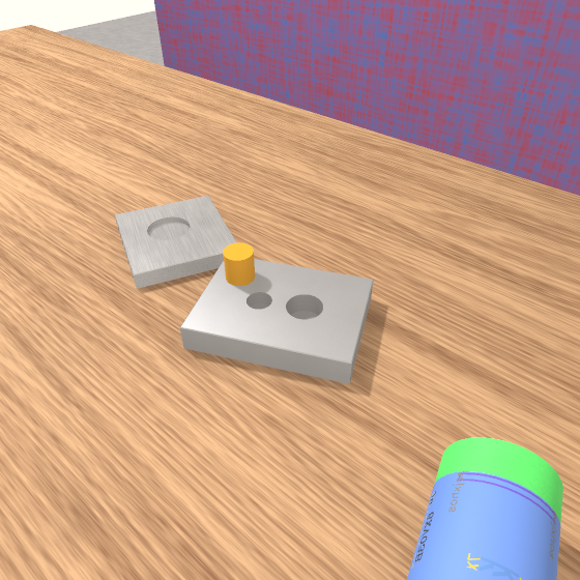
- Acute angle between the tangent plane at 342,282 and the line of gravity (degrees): 90 deg
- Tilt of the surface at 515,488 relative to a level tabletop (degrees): 5 deg
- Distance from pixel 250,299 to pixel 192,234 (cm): 8 cm
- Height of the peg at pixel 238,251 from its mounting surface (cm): 2 cm
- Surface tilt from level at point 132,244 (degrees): 0 deg
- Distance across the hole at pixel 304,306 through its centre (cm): 2 cm
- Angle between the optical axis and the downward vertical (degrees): 50 deg
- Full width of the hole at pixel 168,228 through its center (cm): 3 cm
